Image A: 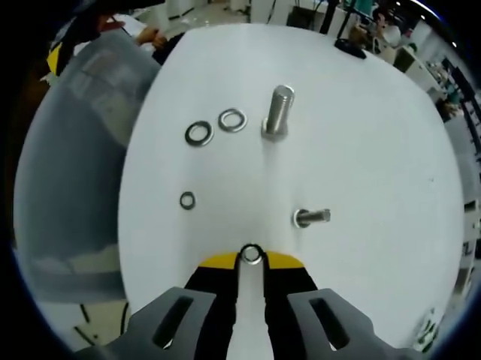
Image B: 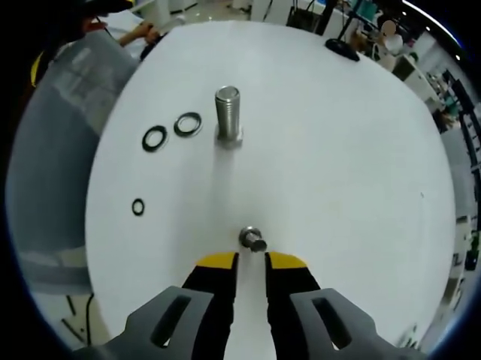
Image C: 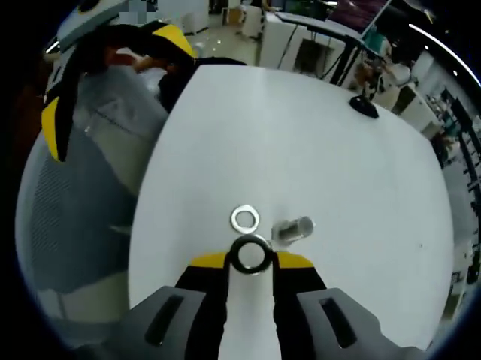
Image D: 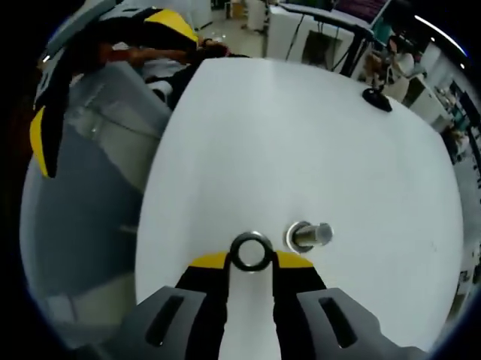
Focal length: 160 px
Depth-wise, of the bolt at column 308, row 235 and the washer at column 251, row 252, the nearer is the bolt.
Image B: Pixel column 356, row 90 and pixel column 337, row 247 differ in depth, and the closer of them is pixel column 337, row 247.
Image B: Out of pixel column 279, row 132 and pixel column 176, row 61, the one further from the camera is pixel column 176, row 61.
